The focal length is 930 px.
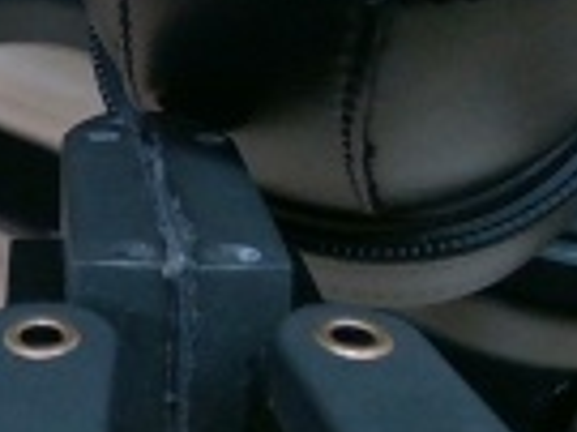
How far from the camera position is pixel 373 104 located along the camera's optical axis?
0.094 m

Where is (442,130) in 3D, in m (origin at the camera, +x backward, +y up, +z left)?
(-0.100, 0.009, -0.015)

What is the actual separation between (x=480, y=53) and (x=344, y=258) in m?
0.033

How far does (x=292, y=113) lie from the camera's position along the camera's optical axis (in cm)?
9.7

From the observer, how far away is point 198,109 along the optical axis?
0.108 meters

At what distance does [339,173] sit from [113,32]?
30mm

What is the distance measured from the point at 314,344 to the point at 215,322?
1.0 centimetres

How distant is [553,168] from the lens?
0.143 m

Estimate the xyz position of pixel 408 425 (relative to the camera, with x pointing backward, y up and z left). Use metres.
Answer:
(-0.067, -0.014, -0.007)

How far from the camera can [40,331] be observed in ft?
0.240

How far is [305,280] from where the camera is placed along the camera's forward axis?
8.8 cm

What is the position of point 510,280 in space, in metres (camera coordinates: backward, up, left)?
(-0.160, -0.010, -0.033)

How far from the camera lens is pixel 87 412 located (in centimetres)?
6.4

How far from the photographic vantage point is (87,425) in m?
0.063

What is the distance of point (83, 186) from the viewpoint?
0.092 metres
